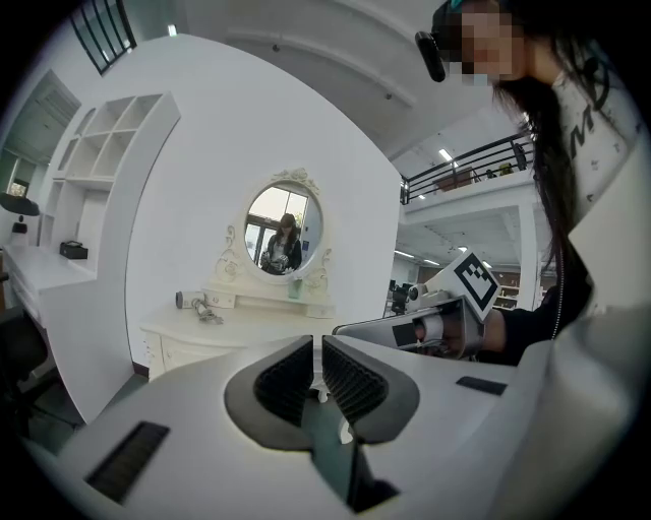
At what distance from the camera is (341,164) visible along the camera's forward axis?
3.096ft

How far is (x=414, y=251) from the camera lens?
4705 mm

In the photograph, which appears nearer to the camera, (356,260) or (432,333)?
(432,333)

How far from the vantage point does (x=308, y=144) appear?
33.85 inches

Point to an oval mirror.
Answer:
[284,231]

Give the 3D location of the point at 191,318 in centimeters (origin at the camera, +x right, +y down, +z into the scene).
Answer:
(-46.9, 21.3, 43.0)

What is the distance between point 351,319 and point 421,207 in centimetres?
319.0

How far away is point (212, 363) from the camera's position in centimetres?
6.1

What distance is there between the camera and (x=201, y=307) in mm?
497

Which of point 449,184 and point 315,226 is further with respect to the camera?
point 449,184

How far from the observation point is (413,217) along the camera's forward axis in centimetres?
320.8

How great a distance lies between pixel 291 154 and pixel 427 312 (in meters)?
1.022

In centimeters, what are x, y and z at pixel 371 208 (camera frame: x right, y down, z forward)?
(35.2, -36.4, 104.1)

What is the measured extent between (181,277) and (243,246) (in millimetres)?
399

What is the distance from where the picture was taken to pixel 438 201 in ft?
8.223

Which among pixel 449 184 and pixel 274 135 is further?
pixel 449 184

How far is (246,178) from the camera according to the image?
0.744 metres

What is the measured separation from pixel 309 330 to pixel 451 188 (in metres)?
3.548
